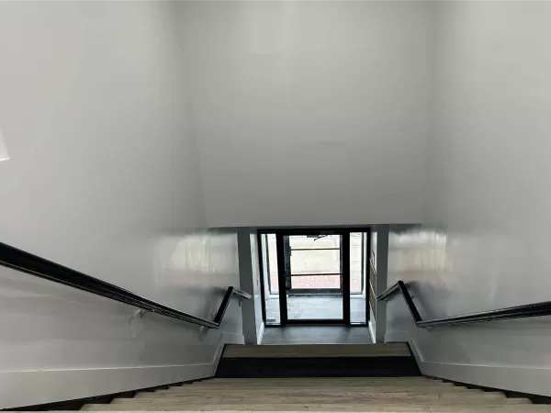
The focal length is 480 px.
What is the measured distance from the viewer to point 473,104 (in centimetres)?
293

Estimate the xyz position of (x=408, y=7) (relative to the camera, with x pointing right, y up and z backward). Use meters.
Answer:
(1.06, 1.58, -3.80)

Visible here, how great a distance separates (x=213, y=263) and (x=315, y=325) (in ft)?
15.8

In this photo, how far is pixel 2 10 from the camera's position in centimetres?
157

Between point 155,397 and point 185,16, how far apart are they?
2.88m

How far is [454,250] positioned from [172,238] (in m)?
2.03

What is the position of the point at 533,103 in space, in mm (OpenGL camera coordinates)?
(1122, 450, -2064)

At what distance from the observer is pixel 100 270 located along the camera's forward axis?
2267mm

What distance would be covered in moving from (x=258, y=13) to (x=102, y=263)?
2.52m

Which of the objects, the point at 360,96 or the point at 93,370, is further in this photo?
the point at 360,96

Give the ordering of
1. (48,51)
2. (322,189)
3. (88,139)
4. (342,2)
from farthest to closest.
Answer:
(322,189) → (342,2) → (88,139) → (48,51)

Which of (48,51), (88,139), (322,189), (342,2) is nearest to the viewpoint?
(48,51)

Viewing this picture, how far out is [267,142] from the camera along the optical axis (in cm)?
441

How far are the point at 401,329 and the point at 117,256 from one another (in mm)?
4328

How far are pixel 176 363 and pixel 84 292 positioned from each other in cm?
175

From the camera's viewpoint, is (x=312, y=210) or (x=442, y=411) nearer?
(x=442, y=411)

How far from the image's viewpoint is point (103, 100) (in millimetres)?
2338

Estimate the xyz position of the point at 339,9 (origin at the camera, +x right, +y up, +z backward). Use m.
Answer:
(0.51, 1.58, -3.85)

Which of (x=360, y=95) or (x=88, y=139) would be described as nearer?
(x=88, y=139)

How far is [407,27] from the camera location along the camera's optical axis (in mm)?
3868

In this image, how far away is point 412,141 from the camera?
432 centimetres

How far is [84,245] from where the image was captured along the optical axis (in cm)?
211

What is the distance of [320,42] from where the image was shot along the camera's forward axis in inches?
156
